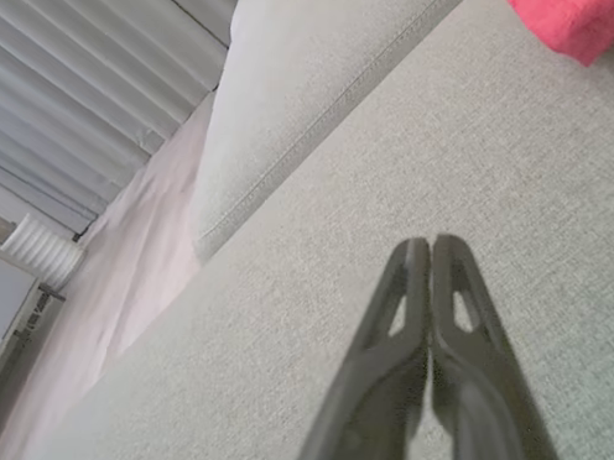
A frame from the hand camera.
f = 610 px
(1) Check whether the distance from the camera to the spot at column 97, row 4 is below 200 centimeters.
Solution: no
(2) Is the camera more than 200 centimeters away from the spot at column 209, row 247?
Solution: no
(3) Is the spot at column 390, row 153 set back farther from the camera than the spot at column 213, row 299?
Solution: no
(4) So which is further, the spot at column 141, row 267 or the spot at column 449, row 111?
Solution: the spot at column 141, row 267
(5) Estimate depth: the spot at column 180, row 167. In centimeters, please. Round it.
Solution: 322 centimeters
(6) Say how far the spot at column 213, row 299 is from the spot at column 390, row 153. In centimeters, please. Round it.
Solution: 16 centimeters
